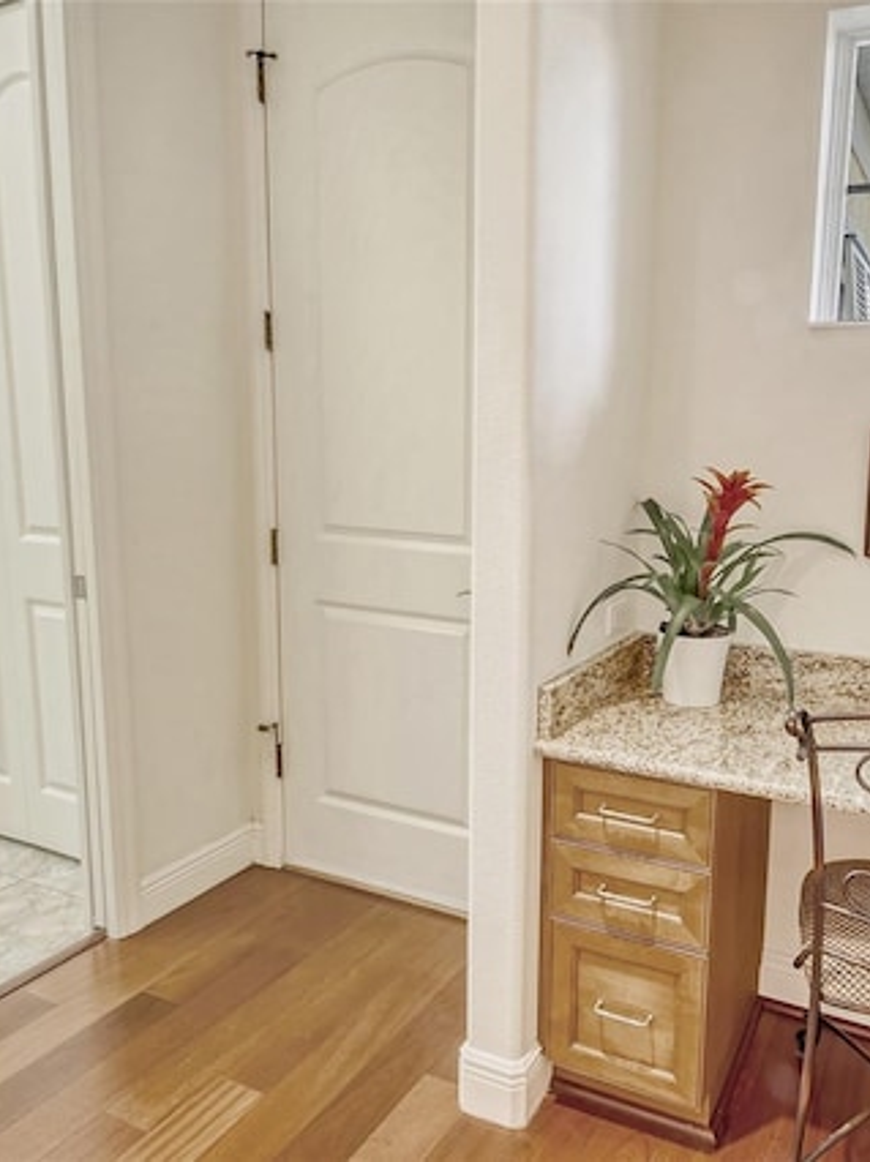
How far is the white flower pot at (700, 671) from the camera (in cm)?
198.0
